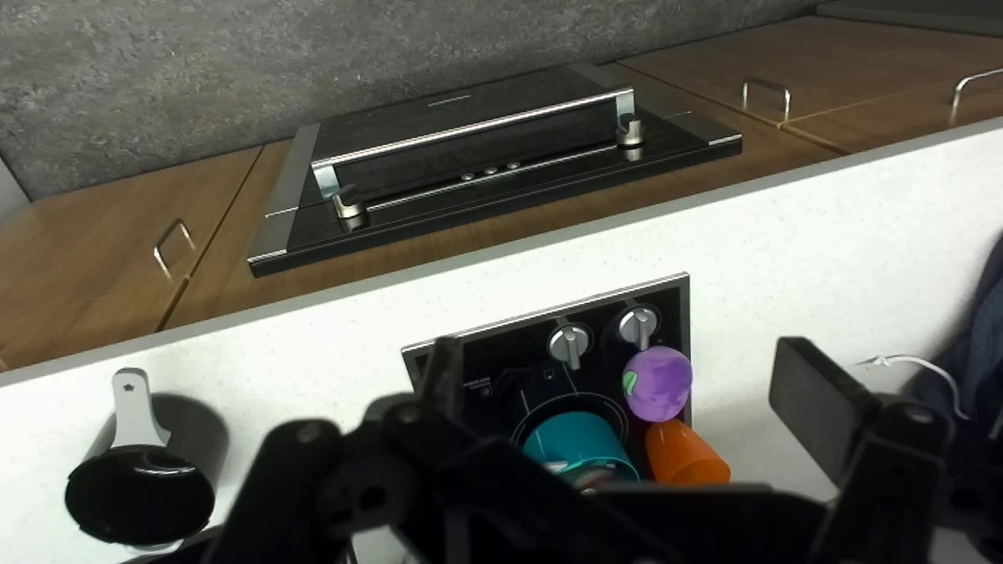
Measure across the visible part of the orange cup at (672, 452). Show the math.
Actual size ≈ 7.6 cm
Edge pixels: (647, 452), (715, 452)
Size in the image = 715 - 647 = 68 px
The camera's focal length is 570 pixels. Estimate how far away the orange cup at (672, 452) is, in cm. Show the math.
Distance from the camera = focal length · actual size / size in the image = 570 · 7.6 / 68 = 63.7 cm
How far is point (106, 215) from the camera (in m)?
0.99
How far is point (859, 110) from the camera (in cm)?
70.7
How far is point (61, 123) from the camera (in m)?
1.20
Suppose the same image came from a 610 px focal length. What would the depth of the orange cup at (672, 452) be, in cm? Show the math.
Distance from the camera = focal length · actual size / size in the image = 610 · 7.6 / 68 = 68.2 cm
